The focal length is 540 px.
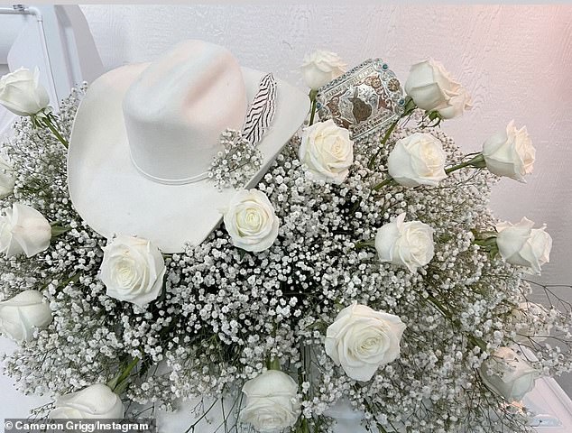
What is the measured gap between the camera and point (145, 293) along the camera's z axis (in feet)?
2.19

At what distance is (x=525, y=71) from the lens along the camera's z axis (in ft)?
5.04

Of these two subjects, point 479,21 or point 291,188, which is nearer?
point 291,188

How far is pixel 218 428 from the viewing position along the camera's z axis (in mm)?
766

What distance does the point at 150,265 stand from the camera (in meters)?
0.66

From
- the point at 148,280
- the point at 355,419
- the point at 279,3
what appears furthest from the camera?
the point at 279,3

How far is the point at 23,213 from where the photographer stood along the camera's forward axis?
732 mm

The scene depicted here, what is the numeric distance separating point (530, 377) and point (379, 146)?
1.29ft

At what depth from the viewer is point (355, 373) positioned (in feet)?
2.12

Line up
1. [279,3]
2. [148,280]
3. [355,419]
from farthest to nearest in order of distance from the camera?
[279,3], [355,419], [148,280]

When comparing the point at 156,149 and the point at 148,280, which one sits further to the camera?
the point at 156,149

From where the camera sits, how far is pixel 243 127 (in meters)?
0.85

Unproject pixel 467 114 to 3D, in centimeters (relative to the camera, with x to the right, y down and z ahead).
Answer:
(53, -30, 157)

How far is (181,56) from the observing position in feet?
2.66

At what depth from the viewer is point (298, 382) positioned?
0.77 metres

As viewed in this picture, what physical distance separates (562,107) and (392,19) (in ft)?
1.84

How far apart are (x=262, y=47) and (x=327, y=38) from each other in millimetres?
180

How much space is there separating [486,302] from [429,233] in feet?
0.51

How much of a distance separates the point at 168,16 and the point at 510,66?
960mm

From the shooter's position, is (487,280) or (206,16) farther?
(206,16)

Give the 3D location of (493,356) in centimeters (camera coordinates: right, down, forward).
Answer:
(29, 20, 77)

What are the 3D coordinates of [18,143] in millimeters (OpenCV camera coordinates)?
(-448, -122, 910)

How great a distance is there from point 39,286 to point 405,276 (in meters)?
0.53
